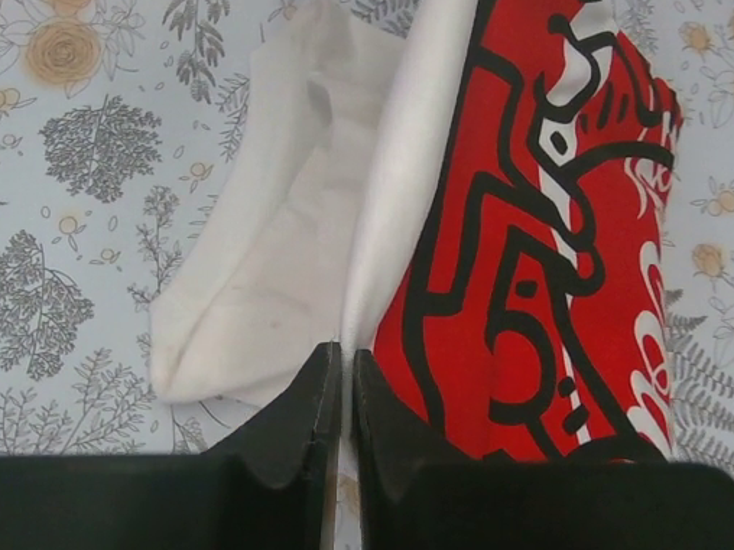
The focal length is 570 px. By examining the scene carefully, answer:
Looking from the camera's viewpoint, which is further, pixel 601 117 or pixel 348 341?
pixel 601 117

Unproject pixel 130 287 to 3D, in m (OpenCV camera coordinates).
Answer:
(-0.120, 0.007, 0.284)

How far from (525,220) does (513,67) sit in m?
0.054

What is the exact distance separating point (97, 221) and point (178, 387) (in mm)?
98

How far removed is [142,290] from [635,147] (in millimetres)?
240

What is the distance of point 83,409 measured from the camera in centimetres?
26.9

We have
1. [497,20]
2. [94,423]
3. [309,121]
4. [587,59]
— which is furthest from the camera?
[309,121]

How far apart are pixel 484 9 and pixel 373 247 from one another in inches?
3.96

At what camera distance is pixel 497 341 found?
0.190m

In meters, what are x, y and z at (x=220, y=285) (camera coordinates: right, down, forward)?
(-0.074, 0.005, 0.283)

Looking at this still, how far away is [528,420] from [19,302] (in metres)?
0.246

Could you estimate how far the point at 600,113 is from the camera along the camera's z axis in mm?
233

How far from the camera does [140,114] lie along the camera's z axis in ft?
0.994

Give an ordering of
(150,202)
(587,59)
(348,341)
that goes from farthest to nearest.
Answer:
1. (150,202)
2. (587,59)
3. (348,341)

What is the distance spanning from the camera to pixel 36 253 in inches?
11.10

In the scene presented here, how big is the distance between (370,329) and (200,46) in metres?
0.239

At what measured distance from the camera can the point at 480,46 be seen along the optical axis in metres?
0.192

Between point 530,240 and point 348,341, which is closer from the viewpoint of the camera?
point 348,341

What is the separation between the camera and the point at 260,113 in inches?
11.93

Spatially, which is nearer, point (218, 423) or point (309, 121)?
point (218, 423)

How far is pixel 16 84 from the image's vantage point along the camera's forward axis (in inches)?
11.75

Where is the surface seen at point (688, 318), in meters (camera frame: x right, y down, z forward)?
(0.177, 0.024, 0.315)

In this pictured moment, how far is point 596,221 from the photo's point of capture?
0.725 feet
